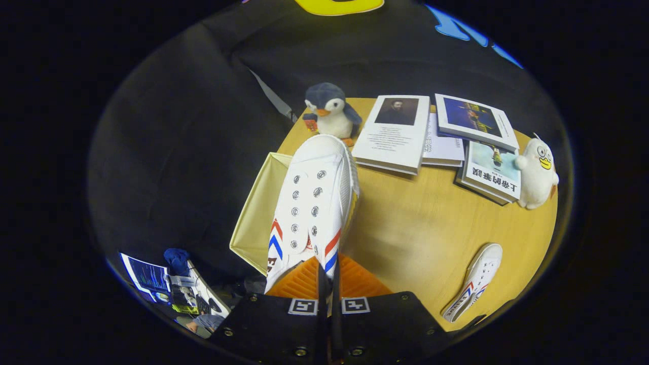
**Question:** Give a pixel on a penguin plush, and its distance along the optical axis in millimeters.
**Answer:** <329, 111>, 369 mm

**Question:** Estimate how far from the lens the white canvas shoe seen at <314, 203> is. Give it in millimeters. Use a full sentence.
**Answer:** The white canvas shoe seen at <314, 203> has a depth from the camera of 141 mm.

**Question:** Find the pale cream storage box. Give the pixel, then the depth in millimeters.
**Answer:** <253, 217>, 363 mm

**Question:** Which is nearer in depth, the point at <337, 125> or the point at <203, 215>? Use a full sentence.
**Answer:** Between the point at <337, 125> and the point at <203, 215>, the one more in the foreground is the point at <337, 125>.

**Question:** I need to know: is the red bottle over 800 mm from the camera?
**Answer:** I can't spot any red bottle.

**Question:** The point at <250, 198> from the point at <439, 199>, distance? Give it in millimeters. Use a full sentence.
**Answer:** The vector from the point at <250, 198> to the point at <439, 199> has a length of 447 mm.

